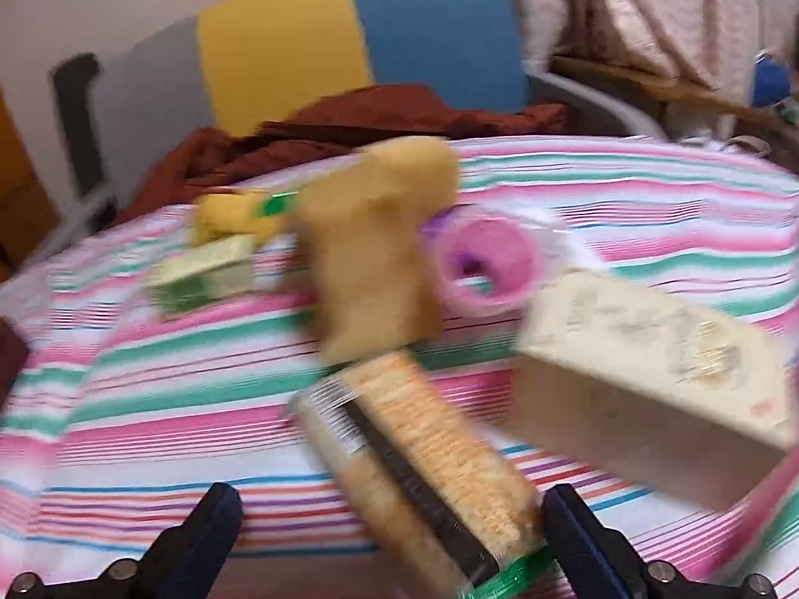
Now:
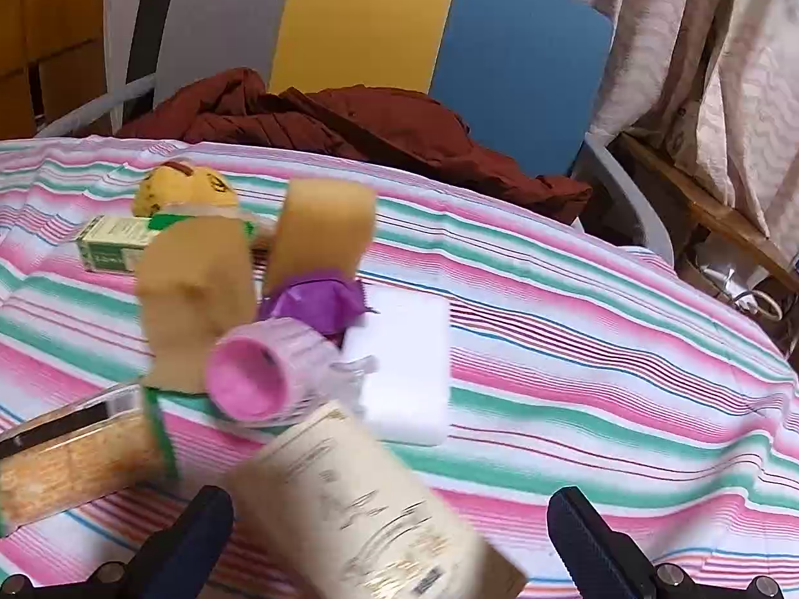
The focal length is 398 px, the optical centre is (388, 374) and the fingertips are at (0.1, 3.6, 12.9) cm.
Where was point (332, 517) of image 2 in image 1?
[634, 338]
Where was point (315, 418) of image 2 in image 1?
[556, 277]
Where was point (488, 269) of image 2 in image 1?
[543, 183]
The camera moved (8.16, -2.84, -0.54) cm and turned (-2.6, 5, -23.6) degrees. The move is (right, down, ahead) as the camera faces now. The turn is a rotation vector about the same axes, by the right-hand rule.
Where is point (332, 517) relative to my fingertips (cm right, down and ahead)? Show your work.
Match in image 1: (634, 338)
Lens distortion: too large to triangulate
Depth: about 11.5 cm
Right of the camera: about -1.7 cm
Down from the camera: about 4.4 cm
Offset = (right, down, depth) - fingertips = (-1.7, 4.4, 11.5) - (0.1, 3.6, 12.9) = (-1.8, 0.8, -1.4) cm
Between the fingers? yes
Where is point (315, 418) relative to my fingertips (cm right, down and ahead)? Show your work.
Match in image 1: (556, 277)
Lens distortion: too large to triangulate
Depth: about 13.4 cm
Right of the camera = (x - centre x) * depth / focal length = (315 - 388) * 13.4 / 398 = -2.5 cm
Down from the camera = (y - centre y) * depth / focal length = (418 - 374) * 13.4 / 398 = 1.5 cm
Offset = (right, down, depth) - fingertips = (-2.5, 1.5, 13.4) - (0.1, 3.6, 12.9) = (-2.6, -2.1, 0.5) cm
Between the fingers? no
